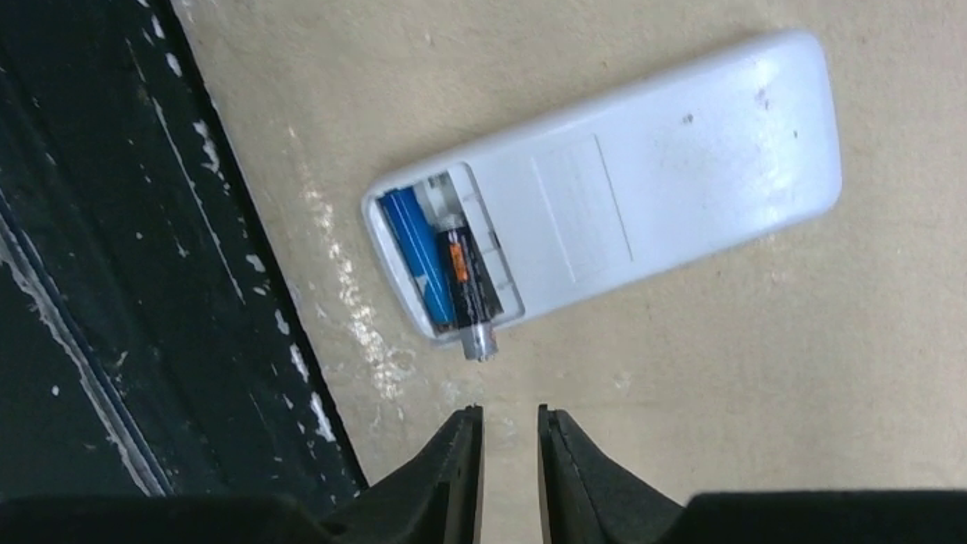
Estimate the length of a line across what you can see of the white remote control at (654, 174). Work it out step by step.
Actual span ≈ 13.1 cm
Edges: (388, 272), (834, 109)
Span in the image = √((834 − 388)² + (272 − 109)²) = 475 px
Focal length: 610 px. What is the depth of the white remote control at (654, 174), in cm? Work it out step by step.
Distance from the camera = focal length × actual span / span in the image = 610 × 13.1 / 475 = 16.8 cm
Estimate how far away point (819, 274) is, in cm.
20.0
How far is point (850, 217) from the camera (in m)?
0.194
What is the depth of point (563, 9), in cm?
16.4
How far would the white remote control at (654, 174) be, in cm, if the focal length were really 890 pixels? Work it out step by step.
Distance from the camera = focal length × actual span / span in the image = 890 × 13.1 / 475 = 24.5 cm
